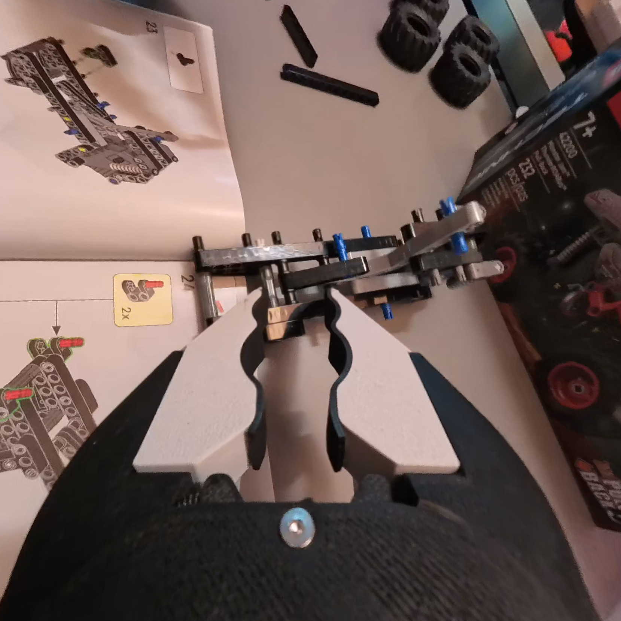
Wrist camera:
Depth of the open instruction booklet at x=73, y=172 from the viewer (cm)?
13
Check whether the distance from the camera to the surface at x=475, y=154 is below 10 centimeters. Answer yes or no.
No
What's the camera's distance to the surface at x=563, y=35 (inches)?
77
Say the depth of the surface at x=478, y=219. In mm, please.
119
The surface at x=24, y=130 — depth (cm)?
14
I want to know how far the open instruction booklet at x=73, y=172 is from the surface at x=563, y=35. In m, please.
2.92
